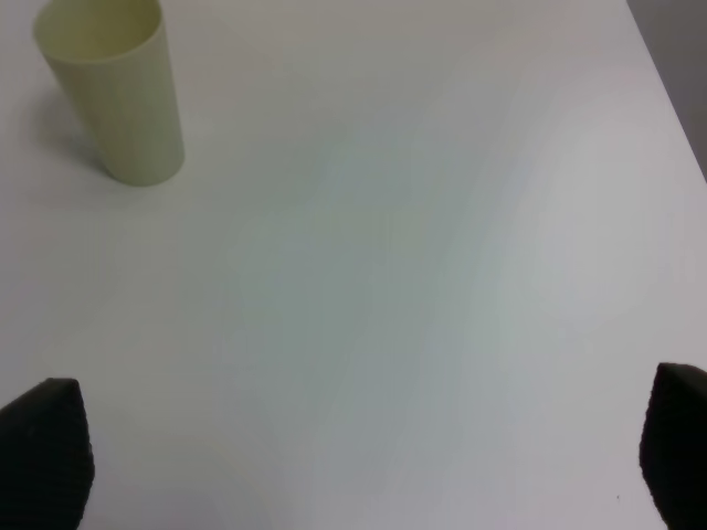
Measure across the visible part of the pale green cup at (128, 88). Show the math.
True size: about 6.0 cm
Endpoints: (69, 98), (173, 81)
Size in pixels = sqrt((173 - 69)^2 + (98 - 81)^2) = 105 px
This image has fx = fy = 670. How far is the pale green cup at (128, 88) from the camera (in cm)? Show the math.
Depth = focal length * true size / size in pixels = 670 * 6.0 / 105 = 38.3 cm
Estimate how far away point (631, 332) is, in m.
0.42
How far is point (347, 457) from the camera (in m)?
0.36
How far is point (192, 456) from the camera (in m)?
0.35
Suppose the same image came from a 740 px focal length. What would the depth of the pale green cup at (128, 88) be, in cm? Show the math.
Depth = focal length * true size / size in pixels = 740 * 6.0 / 105 = 42.3 cm
